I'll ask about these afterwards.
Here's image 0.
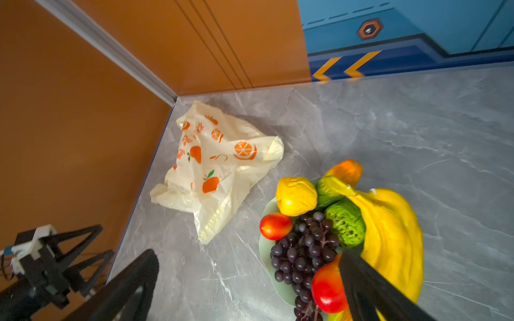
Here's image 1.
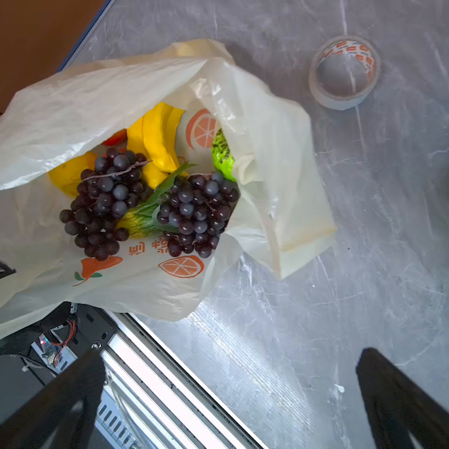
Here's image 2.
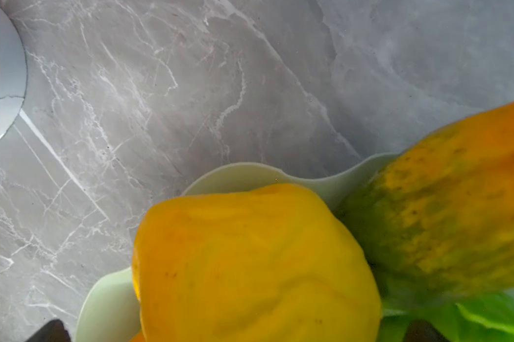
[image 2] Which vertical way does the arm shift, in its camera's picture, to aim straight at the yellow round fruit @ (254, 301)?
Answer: Up
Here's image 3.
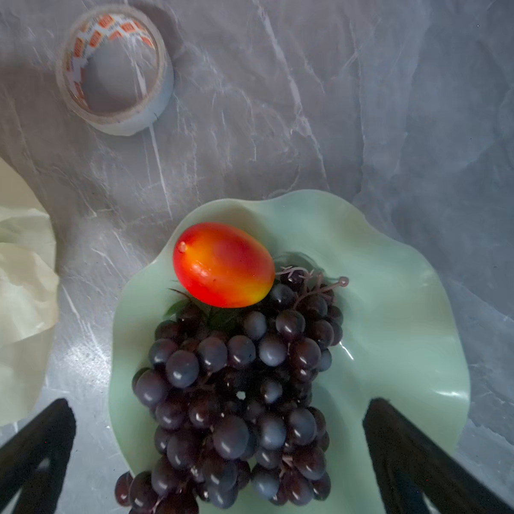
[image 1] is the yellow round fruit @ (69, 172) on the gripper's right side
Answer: Nope
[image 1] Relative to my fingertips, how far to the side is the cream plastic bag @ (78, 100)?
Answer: Left 11.7 cm
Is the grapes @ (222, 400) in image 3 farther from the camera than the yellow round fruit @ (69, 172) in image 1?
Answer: Nope
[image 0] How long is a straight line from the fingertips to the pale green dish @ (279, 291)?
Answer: ~30.4 cm
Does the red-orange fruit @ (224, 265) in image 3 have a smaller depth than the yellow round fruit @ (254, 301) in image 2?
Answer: Nope
